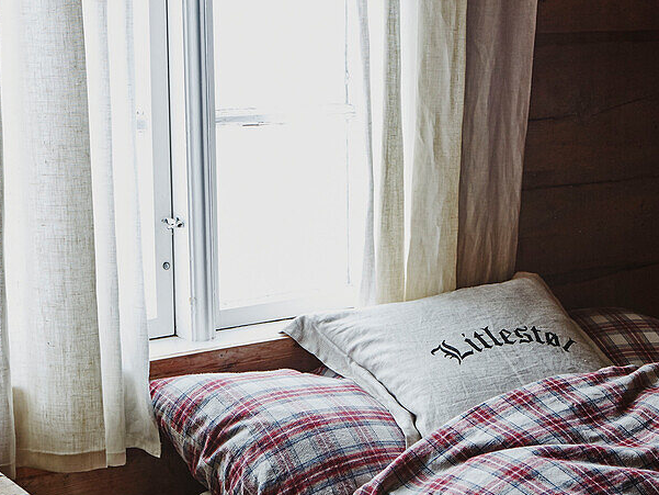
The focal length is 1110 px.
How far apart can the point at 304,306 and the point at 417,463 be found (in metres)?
0.67

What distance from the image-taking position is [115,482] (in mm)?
2035

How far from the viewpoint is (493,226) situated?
2.41 m

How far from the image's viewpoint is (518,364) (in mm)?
2047

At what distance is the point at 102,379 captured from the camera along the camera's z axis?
74.1 inches

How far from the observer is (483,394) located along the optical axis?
1962 millimetres

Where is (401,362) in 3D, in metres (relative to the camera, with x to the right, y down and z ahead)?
(0.13, 0.21, 2.01)

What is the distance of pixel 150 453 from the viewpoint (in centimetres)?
198

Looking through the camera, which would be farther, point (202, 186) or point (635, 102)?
point (635, 102)

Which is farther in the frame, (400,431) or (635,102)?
(635,102)

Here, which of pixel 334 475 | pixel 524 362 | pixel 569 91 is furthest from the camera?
pixel 569 91

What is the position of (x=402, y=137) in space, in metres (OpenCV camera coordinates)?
(0.15, -0.22, 2.26)

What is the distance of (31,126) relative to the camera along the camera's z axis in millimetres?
1798

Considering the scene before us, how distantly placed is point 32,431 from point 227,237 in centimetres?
61

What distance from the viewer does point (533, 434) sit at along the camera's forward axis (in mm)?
1756

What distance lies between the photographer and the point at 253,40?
225 cm

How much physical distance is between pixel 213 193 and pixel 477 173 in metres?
0.58

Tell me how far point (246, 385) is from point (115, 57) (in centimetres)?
60

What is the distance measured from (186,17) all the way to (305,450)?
2.83 ft

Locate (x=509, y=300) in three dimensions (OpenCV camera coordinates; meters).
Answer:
(0.36, 0.11, 2.22)

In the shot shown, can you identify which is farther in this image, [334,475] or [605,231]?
[605,231]

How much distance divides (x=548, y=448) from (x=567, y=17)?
122 centimetres

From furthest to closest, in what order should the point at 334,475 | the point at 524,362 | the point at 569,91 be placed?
the point at 569,91 → the point at 524,362 → the point at 334,475
